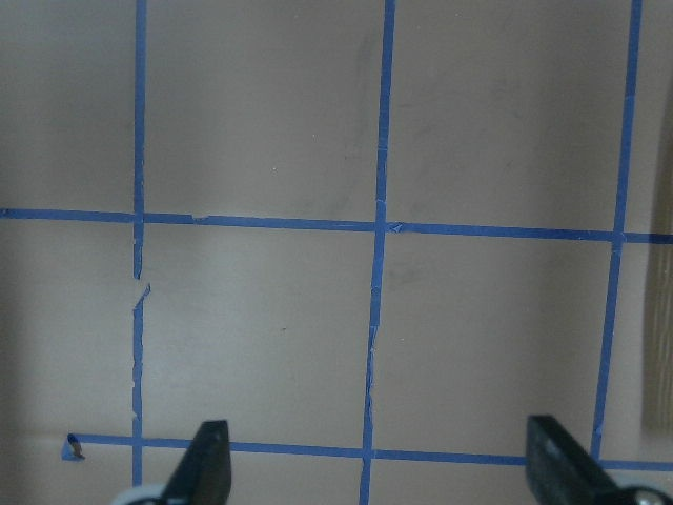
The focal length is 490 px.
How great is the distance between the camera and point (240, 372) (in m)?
0.510

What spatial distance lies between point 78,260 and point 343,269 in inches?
10.78

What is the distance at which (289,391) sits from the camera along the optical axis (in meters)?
0.510

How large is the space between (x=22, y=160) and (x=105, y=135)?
0.298ft

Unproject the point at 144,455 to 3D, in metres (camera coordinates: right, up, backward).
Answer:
(-0.213, -0.221, -0.521)

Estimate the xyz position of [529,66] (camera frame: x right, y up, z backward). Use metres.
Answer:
(0.182, 0.178, -0.473)

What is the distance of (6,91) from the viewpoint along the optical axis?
0.486 metres

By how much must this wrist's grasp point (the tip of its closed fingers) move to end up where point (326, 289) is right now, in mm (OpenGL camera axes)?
(-27, 18, -339)

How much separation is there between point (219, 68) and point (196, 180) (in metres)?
0.112

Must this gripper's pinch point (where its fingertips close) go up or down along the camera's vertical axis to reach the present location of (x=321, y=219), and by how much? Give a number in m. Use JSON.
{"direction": "up", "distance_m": 0.090}

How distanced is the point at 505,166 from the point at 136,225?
0.377 meters

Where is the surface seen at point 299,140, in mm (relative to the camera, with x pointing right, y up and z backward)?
(-43, 109, -484)

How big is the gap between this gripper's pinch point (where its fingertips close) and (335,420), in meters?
0.373

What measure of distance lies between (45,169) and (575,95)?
535 millimetres

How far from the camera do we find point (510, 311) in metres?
0.497

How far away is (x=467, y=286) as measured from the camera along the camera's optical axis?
49.5 centimetres

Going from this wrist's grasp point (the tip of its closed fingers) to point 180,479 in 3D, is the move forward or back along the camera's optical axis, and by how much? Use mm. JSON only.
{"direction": "back", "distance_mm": 48}

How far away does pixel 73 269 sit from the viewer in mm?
502

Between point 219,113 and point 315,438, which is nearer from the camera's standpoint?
point 219,113

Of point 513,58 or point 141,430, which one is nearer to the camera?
point 513,58

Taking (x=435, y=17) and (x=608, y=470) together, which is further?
(x=608, y=470)

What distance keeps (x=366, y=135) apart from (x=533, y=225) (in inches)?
7.50

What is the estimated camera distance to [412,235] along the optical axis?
0.491 metres

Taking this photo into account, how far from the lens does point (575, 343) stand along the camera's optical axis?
1.636 feet

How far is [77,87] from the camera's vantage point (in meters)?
0.484
